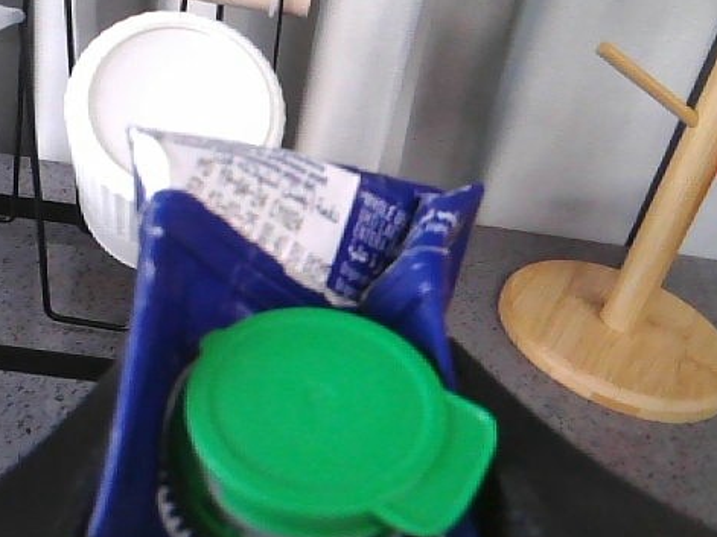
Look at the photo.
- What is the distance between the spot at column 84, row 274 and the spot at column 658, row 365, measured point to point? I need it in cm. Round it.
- Estimated: 31 cm.
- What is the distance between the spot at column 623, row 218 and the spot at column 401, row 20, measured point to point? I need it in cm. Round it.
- Estimated: 22 cm.
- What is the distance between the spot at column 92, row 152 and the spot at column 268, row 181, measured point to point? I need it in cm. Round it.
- Estimated: 16 cm.
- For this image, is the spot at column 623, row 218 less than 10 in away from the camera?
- no
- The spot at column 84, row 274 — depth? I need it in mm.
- Close to 401 mm.
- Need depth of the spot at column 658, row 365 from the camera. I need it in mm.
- Around 410 mm.
